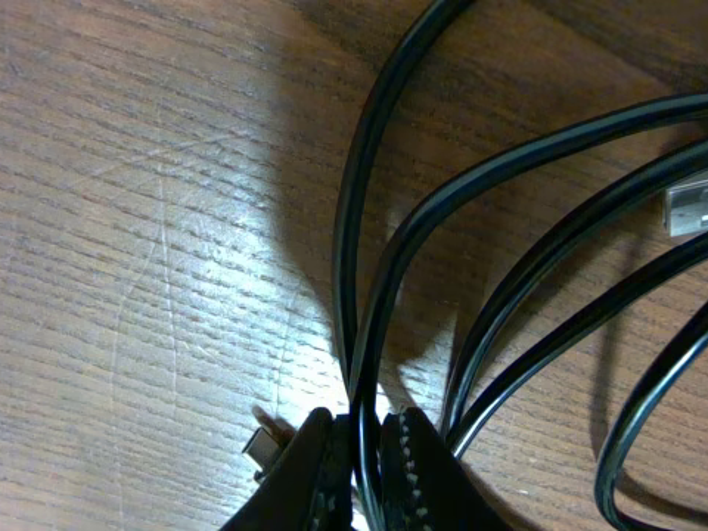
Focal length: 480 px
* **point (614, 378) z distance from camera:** 105 millimeters
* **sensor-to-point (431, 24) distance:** 80 millimeters
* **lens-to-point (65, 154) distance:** 93 millimeters
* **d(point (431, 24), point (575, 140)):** 32 millimeters
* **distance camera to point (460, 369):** 104 millimeters
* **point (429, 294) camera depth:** 100 millimeters
